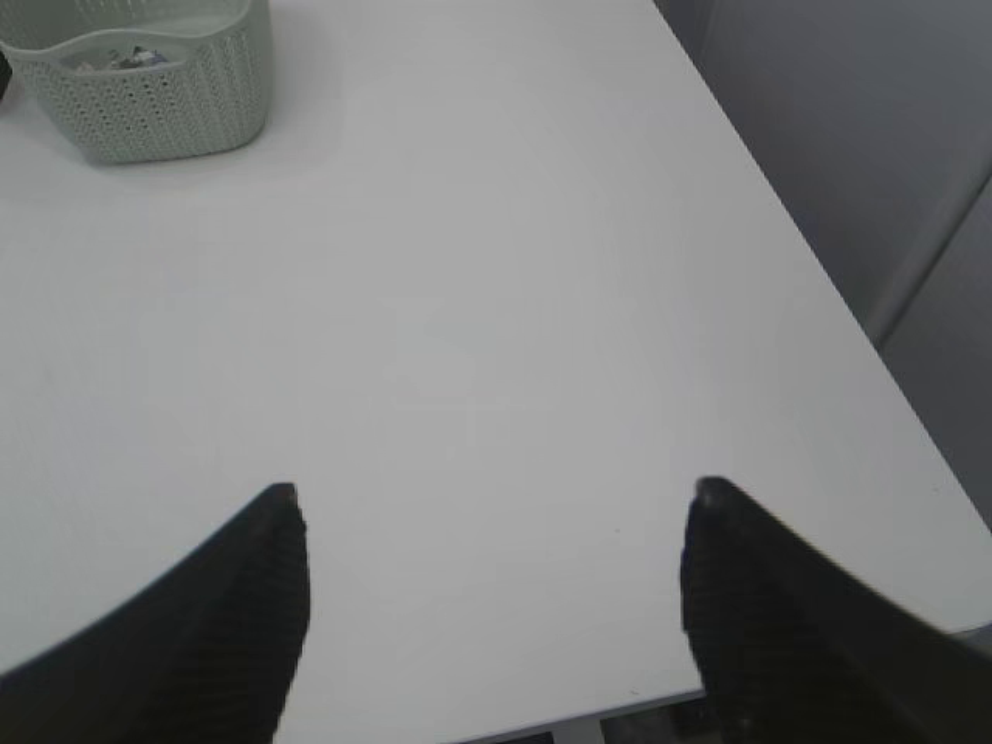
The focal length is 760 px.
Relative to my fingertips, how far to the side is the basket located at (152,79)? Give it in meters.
That's 0.193 m to the left.

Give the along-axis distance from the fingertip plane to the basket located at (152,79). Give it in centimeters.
About 38.3 cm, forward only.

